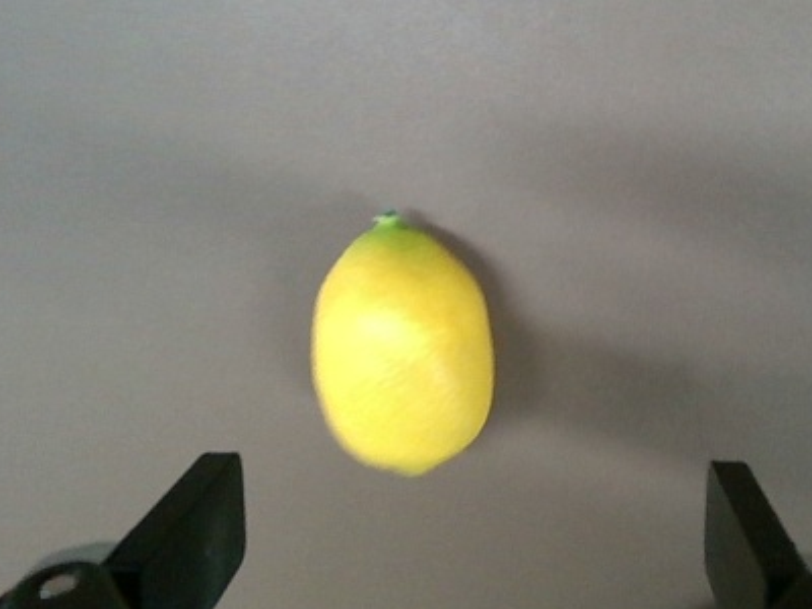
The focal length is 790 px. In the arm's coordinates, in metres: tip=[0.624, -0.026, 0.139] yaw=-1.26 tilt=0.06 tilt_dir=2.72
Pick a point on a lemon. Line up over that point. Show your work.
Lemon: at (400, 344)
Where the gripper would land: (516, 308)
Gap right in the image ~ -0.032 m
Gap up in the image ~ 0.008 m (measured parallel to the ground, though from here the point appears below the landing spot)
Image right, in the arm's axes = (cos(yaw), sin(yaw)) = (cos(-1.26), sin(-1.26)) = (0.306, -0.952)
Image up, in the arm's axes = (-sin(yaw), cos(yaw)) = (0.952, 0.306)
Move = gap right * image right + gap up * image up = -0.032 * (0.306, -0.952) + 0.008 * (0.952, 0.306) = (-0.002, 0.033) m
New position = tip + move = (0.624, -0.026) + (-0.002, 0.033) = (0.622, 0.007) m
Distance to move = sqrt((-0.002)**2 + 0.033**2) = 0.033 m
Lined up before moving (within 0.02 m)? 0.033 >= 0.02, so no
